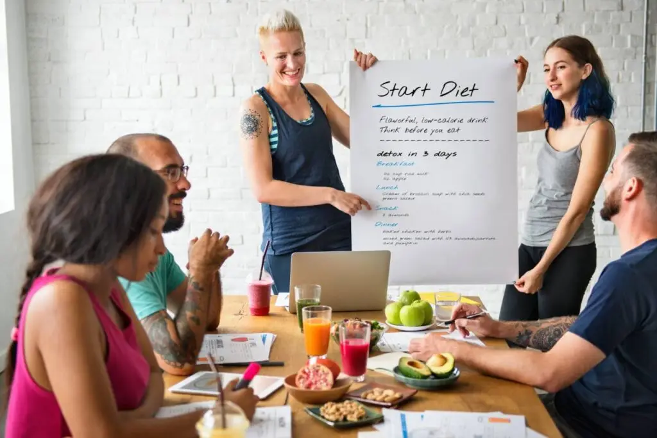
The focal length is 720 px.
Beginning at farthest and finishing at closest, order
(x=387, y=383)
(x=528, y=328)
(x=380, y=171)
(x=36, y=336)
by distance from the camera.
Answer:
1. (x=380, y=171)
2. (x=528, y=328)
3. (x=387, y=383)
4. (x=36, y=336)

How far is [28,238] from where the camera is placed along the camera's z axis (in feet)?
4.47

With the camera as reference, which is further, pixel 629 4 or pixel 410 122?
pixel 629 4

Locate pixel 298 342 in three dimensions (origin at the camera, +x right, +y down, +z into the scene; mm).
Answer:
(-86, 353, 2064)

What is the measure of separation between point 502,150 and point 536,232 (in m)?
0.46

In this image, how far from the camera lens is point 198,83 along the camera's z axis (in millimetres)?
4473

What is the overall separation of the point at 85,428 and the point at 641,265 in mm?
1280

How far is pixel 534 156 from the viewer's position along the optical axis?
451 cm

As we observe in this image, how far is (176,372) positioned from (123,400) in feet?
1.09

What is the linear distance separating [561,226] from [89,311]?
213cm

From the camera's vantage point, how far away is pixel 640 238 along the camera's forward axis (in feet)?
6.03

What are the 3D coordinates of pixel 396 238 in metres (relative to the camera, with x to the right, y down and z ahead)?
(0.27, 0.08, 2.83)

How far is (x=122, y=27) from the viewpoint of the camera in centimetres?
444

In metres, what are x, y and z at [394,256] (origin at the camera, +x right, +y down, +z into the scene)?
(0.26, 0.15, 2.85)

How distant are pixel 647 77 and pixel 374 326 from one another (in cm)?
325

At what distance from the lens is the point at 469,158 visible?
2828mm

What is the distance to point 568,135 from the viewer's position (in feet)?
9.77

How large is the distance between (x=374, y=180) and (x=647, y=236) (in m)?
1.19

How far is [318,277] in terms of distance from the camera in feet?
7.48

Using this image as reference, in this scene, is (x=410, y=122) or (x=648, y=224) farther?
(x=410, y=122)

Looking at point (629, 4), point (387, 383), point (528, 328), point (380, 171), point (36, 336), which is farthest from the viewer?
point (629, 4)

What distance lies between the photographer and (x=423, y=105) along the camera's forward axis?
111 inches

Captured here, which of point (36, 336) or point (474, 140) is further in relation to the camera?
point (474, 140)
